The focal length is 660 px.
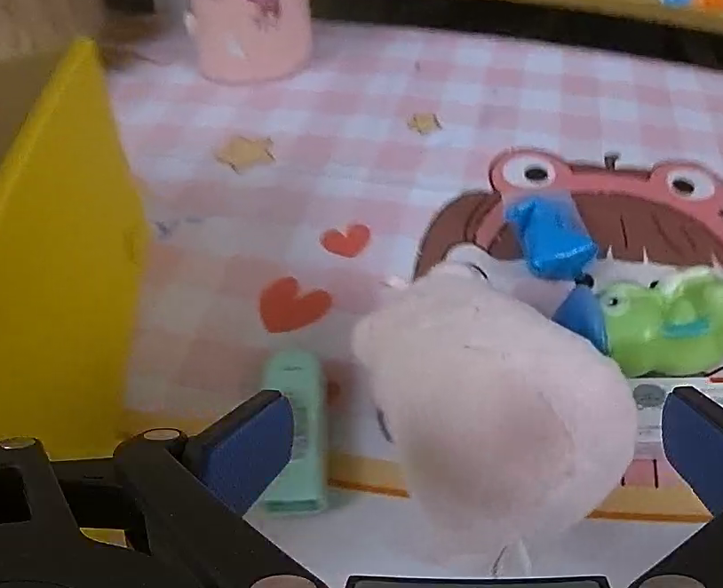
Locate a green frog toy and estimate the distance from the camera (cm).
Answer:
[673,322], 23.8 cm

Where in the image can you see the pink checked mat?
[655,105]

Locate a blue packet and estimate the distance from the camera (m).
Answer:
(549,238), 0.298 m

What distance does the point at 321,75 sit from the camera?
17.78 inches

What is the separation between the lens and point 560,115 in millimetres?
402

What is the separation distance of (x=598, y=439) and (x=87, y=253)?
205mm

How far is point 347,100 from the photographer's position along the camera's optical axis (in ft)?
1.400

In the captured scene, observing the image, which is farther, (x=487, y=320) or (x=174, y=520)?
(x=487, y=320)

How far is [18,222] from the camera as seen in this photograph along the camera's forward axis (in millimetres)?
198

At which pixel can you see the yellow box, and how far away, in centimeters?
(34, 265), 20.8 centimeters

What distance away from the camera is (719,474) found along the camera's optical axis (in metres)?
0.103

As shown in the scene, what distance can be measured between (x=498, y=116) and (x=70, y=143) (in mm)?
267

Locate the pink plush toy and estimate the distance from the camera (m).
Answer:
(496, 407), 0.184 m

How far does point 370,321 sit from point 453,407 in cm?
5.5

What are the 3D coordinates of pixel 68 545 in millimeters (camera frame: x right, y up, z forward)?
(-36, -30, 70)

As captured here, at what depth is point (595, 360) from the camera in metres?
0.193

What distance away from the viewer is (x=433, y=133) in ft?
1.294

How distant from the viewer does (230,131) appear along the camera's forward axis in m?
0.412

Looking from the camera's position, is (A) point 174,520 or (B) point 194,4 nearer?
(A) point 174,520

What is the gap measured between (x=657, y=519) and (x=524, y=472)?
0.086 metres

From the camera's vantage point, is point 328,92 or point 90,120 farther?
point 328,92

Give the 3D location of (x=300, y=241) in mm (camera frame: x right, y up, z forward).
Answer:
(-31, 27, 340)
